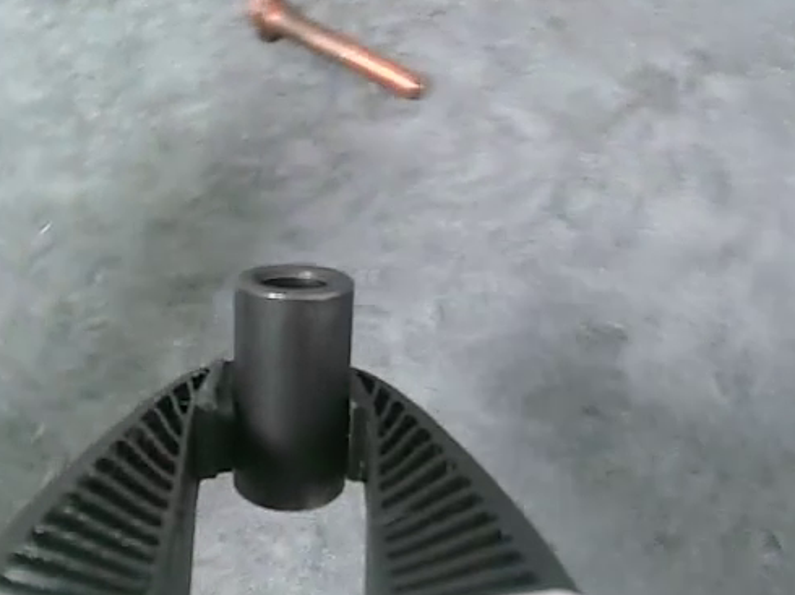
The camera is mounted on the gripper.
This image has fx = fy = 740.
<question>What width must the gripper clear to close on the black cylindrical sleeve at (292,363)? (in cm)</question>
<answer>2.0 cm</answer>
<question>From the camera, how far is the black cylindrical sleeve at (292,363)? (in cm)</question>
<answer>11.9 cm</answer>
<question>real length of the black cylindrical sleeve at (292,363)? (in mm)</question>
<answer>42 mm</answer>
